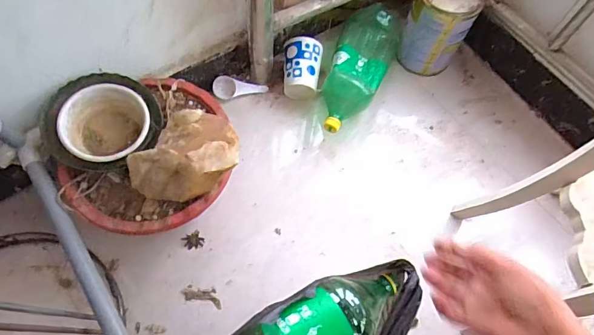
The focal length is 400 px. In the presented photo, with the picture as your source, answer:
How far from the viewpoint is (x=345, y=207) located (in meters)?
0.759

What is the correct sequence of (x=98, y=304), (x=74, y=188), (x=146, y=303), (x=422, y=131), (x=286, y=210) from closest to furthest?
(x=98, y=304), (x=74, y=188), (x=146, y=303), (x=286, y=210), (x=422, y=131)

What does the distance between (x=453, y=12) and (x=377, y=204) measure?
0.382 m

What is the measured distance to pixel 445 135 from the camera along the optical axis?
824 millimetres

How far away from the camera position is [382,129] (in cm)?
82.4

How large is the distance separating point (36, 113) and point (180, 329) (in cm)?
39.9

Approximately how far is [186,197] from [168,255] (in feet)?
0.635

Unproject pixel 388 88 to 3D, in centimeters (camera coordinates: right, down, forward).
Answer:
(19.5, -16.9, 86.8)

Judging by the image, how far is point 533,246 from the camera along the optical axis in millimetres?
795

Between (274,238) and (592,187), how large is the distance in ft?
1.570

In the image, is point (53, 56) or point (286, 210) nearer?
point (53, 56)

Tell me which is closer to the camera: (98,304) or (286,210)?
(98,304)

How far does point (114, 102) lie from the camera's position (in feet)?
2.016

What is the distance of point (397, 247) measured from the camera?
0.728 metres

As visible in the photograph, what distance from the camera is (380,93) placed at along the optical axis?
860 mm

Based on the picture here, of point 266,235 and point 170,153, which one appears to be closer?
point 170,153

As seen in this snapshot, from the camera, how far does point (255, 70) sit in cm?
81.6

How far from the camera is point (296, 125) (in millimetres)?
824

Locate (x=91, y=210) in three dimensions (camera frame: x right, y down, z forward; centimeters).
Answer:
(-29.4, 6.1, 58.0)

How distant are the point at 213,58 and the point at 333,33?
304 millimetres

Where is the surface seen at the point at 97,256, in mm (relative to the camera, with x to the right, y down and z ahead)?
(-341, 152, 694)

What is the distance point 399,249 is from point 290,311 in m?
0.324

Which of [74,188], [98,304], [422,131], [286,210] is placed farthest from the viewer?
[422,131]
